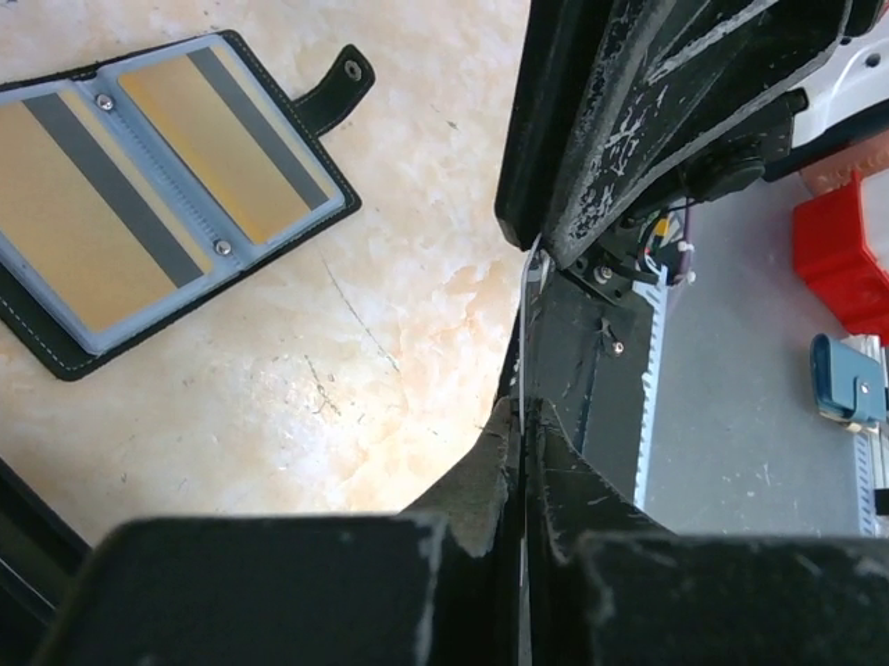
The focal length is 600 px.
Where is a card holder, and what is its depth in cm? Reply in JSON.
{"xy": [131, 176], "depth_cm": 23.9}
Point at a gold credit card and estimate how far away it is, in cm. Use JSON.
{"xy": [196, 96], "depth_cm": 26.4}
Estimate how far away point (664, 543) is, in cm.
3.3
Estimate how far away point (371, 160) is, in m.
0.334
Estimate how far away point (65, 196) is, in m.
0.221
